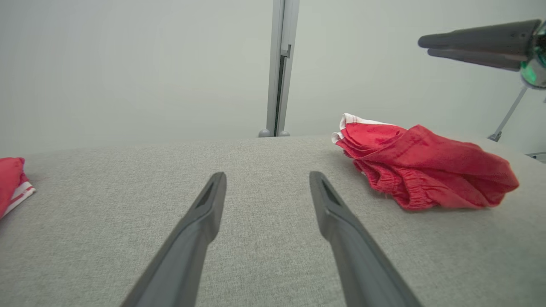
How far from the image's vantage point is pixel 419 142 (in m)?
0.237

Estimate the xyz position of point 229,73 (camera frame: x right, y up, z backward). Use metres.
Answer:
(-0.127, 0.260, -0.608)

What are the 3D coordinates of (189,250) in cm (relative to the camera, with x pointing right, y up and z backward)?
(-2.6, -2.8, -6.4)

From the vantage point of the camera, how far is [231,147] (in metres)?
0.357

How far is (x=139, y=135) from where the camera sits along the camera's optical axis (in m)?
0.644

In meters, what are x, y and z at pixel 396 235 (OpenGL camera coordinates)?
(0.123, -0.074, -0.205)

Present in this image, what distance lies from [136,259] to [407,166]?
28.5 centimetres

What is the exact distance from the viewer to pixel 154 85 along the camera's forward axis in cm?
57.7

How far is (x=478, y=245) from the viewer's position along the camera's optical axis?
0.657 ft

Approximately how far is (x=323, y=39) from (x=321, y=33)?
1.6 cm

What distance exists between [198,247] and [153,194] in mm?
202

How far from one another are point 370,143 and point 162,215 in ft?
0.857

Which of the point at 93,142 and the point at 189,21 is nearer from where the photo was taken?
the point at 189,21

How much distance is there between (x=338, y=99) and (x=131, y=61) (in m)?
0.624

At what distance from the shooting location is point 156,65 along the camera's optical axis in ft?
1.812

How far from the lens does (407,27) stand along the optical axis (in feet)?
2.037

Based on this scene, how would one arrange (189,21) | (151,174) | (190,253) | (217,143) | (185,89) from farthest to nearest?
(185,89) → (189,21) → (217,143) → (151,174) → (190,253)

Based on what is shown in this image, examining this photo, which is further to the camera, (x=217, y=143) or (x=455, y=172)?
(x=217, y=143)

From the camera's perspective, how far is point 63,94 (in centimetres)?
53.4

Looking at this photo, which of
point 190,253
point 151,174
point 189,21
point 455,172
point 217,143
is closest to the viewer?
point 190,253

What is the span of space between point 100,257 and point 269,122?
615 millimetres

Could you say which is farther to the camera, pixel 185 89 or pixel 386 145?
pixel 185 89

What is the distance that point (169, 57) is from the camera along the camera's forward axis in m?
0.549
